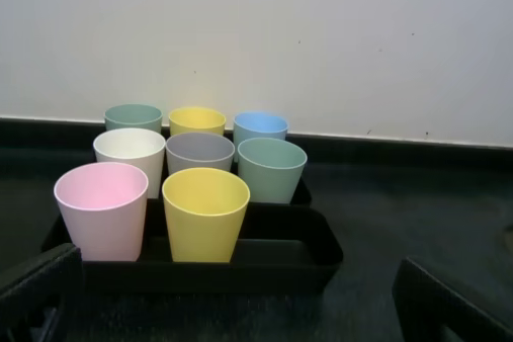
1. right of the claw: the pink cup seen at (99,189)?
no
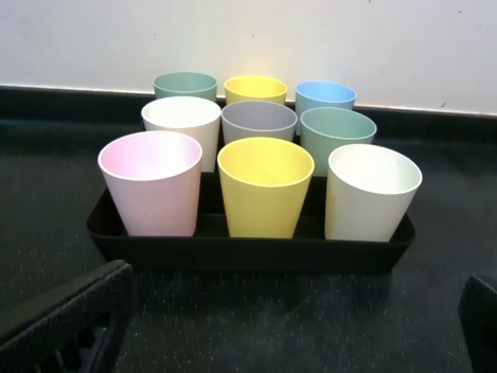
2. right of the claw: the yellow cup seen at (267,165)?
no
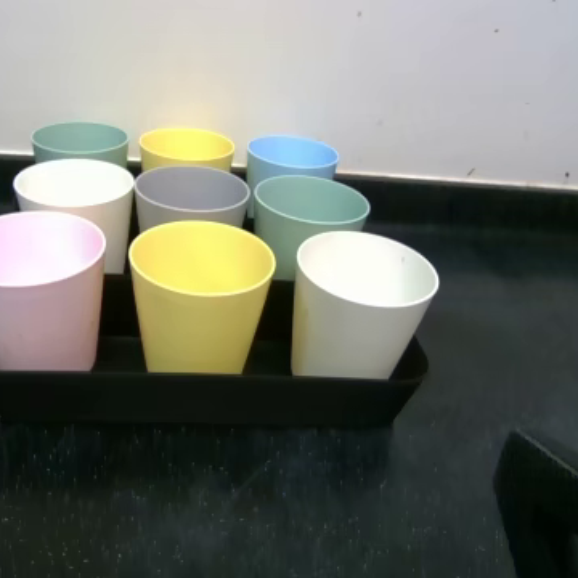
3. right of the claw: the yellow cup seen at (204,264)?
no
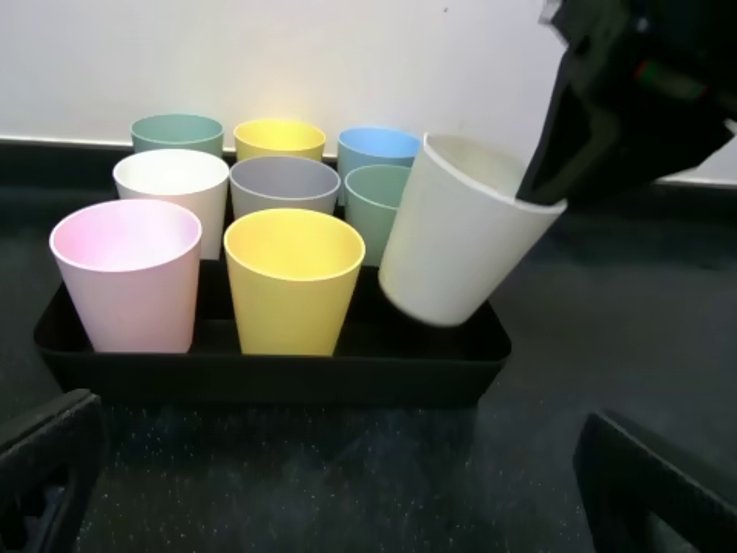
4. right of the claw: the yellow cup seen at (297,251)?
no
